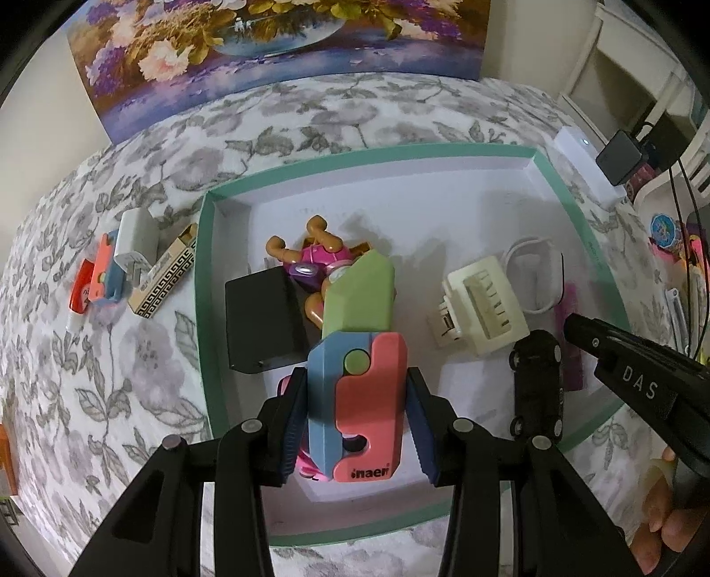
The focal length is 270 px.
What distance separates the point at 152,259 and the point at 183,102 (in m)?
0.28

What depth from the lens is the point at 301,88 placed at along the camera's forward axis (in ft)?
0.84

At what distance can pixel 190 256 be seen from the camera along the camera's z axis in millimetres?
175

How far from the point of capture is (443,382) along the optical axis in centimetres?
15.3

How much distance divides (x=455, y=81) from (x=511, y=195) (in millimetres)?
233

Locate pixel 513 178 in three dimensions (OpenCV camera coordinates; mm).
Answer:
(150, -119, 204)

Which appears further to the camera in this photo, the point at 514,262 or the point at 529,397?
the point at 514,262

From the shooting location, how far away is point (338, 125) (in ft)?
0.74

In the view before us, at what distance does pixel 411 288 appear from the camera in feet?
0.56

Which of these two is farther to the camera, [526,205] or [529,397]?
[526,205]

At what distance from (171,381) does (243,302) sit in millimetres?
90

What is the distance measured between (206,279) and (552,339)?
21.5cm

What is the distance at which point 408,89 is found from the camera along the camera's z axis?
0.836ft

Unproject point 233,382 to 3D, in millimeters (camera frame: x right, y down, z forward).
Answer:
(-75, 48, 152)

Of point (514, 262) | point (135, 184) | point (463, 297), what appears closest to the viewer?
point (463, 297)

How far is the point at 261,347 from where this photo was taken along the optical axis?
0.432 feet

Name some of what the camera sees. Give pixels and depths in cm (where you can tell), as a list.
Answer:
- white charger (136, 244): 15.1 cm
- black block (262, 324): 13.6 cm
- pink doll (326, 255): 15.0 cm
- patterned box (164, 280): 16.4 cm
- black toy car (537, 382): 13.1 cm
- flower painting (275, 58)

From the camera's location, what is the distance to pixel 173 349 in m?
0.16
